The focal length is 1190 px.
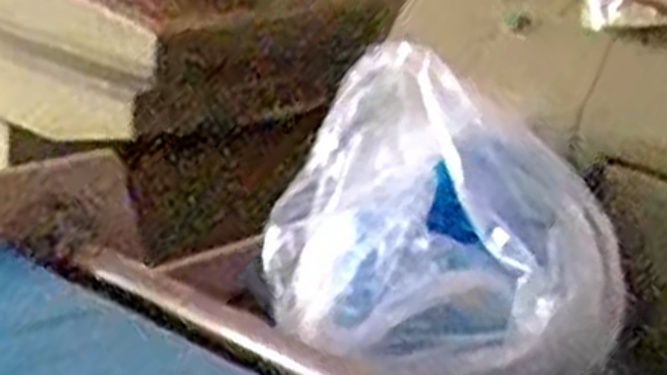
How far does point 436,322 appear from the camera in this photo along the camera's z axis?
1.387 meters

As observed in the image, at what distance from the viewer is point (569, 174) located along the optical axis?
149.7 cm

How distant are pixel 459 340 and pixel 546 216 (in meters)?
0.187

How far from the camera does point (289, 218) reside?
158.3 cm

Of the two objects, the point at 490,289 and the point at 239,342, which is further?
the point at 490,289

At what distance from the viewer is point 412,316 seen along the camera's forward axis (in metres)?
1.399

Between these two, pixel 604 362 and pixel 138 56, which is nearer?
pixel 604 362

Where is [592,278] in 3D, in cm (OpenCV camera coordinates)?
(30.3, 10.7, 137.2)

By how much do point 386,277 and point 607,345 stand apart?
276 mm

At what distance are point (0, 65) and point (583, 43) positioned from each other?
1.095 metres

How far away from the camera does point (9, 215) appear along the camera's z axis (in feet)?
4.368

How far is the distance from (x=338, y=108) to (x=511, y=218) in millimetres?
340

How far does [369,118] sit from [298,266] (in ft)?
0.709

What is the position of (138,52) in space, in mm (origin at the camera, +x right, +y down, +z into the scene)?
(-329, -229, 2075)

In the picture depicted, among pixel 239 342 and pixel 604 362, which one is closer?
pixel 239 342

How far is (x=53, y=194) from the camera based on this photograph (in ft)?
4.367

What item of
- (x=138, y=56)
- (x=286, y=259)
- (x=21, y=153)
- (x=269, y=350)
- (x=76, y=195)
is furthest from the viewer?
(x=21, y=153)

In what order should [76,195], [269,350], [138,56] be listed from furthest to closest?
[138,56]
[76,195]
[269,350]

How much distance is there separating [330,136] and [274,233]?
0.518 ft

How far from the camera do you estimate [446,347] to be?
1.409 m

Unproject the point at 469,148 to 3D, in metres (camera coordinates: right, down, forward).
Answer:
(0.172, -0.049, 1.500)

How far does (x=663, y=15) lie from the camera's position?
162.6cm

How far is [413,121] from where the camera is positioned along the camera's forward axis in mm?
1531
